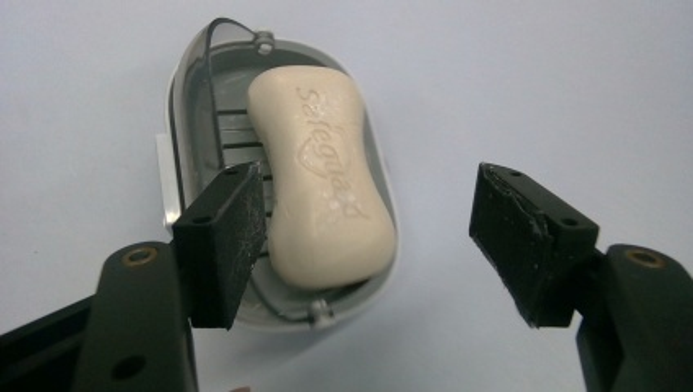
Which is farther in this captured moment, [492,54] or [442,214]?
[492,54]

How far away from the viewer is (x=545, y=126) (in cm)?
22.2

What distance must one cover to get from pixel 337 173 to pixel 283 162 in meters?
0.023

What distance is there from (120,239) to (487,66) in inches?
9.21

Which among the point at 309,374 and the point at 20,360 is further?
the point at 309,374

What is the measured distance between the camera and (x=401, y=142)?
0.205 metres

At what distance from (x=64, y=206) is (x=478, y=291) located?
213mm

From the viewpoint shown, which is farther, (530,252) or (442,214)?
(442,214)

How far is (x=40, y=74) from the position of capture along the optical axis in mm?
186

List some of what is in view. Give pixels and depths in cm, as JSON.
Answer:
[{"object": "soap bar", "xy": [322, 173], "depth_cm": 14.4}]

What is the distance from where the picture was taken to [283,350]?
6.65 inches

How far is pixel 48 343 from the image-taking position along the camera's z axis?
0.206 ft

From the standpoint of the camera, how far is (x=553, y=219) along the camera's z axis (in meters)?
0.076

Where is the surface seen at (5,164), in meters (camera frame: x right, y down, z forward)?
(-0.167, -0.016, 0.172)

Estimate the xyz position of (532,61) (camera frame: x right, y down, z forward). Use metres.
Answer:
(0.123, -0.090, 0.234)

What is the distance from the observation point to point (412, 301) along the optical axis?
18.3 centimetres

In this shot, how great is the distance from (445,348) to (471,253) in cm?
5.1

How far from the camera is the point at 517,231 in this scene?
0.284 ft
